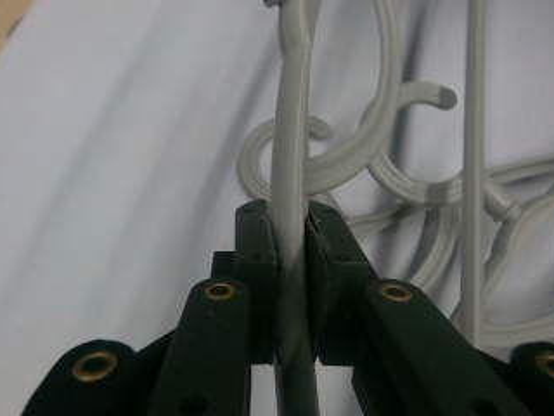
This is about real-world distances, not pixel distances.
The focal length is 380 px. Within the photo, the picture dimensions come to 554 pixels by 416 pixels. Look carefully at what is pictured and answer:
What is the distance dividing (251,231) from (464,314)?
0.136 metres

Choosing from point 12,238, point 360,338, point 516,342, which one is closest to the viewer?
point 360,338

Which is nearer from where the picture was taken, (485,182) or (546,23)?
(485,182)

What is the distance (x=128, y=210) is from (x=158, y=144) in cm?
4.9

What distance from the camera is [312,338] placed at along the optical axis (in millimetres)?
86

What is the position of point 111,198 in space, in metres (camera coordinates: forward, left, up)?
(0.236, 0.108, 0.006)

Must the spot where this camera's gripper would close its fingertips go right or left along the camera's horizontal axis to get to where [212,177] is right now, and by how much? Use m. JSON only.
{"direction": "left", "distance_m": 0.043}

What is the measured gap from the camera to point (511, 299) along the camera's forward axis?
0.191 meters

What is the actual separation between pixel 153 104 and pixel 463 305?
0.226 meters

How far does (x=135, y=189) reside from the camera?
0.776 feet

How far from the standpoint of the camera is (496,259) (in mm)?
198

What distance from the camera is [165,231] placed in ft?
0.733

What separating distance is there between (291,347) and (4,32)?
411 mm

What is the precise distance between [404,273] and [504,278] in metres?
0.048

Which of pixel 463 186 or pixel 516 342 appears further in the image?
pixel 463 186

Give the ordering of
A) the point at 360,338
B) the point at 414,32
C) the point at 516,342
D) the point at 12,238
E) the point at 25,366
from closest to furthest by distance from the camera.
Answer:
the point at 360,338 < the point at 516,342 < the point at 25,366 < the point at 12,238 < the point at 414,32

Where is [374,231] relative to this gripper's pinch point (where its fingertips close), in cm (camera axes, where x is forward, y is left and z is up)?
(9.6, -5.1, -0.6)

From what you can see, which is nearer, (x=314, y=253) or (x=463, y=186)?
(x=314, y=253)

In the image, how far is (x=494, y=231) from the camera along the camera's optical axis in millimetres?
203

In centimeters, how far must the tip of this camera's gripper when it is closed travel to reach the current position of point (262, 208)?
0.9

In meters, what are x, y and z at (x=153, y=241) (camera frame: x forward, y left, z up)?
(0.222, 0.075, -0.020)

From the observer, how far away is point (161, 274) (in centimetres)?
21.4

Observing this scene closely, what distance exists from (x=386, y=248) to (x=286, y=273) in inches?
5.00

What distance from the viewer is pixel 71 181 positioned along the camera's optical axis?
244mm

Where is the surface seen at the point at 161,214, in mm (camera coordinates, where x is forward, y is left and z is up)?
(228, 72, -4)

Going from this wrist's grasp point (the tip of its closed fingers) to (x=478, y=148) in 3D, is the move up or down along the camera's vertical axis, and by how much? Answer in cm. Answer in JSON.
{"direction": "up", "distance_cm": 4.1}

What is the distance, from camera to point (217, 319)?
0.064 m
